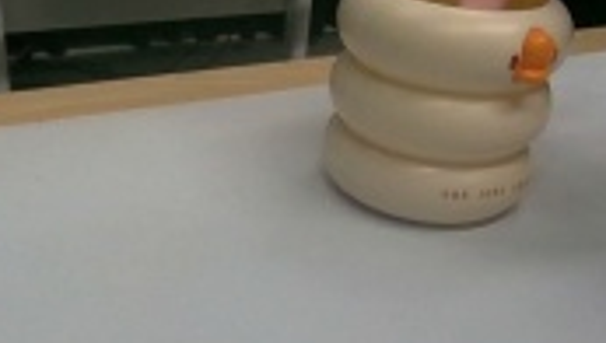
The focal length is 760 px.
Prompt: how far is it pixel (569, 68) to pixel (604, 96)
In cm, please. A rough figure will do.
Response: 5

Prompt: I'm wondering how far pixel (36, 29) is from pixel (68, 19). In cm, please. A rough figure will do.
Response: 7

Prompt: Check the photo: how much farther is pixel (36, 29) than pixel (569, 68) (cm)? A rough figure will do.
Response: 112

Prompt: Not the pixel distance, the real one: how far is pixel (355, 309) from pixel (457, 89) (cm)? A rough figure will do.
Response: 10

